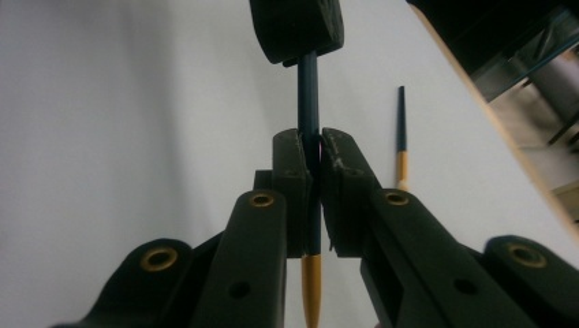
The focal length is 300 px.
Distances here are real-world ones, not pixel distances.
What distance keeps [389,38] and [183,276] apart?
411 mm

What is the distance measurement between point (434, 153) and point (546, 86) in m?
3.206

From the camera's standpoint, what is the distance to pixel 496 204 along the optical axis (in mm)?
303

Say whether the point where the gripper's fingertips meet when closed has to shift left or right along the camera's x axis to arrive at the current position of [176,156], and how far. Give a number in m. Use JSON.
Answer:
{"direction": "left", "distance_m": 0.071}

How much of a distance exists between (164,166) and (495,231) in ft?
0.958

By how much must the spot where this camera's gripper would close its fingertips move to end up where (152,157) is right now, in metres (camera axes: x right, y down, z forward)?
(-0.082, -0.010, 0.046)

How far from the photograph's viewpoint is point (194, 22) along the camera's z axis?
22.8 cm

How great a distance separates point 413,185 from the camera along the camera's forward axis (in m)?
0.253

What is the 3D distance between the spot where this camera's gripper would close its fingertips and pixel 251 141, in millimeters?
92

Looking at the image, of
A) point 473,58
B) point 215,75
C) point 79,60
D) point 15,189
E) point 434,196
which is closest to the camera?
point 15,189

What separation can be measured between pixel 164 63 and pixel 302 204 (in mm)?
162

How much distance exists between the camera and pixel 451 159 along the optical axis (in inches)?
12.05

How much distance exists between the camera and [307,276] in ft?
0.341

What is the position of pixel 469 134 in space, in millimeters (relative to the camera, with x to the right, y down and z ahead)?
(217, -35, 356)

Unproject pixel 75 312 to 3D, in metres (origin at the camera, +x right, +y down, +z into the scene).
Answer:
(-0.082, 0.057, 0.113)

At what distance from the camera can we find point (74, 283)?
118mm

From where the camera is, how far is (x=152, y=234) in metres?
0.139

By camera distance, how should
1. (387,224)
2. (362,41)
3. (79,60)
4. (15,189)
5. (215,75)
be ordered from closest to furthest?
(387,224) → (15,189) → (79,60) → (215,75) → (362,41)

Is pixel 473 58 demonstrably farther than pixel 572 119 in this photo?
No

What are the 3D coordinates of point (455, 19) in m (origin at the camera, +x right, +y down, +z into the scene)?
(0.688, -0.595, 1.218)

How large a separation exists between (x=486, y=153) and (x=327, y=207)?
34.3 cm

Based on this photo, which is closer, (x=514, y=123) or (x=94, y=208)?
(x=94, y=208)

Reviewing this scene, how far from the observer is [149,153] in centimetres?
15.9

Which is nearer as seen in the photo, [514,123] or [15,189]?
[15,189]

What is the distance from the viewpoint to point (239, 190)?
0.173 metres

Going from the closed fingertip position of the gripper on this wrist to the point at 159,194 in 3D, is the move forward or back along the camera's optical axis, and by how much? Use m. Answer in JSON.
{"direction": "forward", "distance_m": 0.038}

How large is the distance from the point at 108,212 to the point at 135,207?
0.012 m
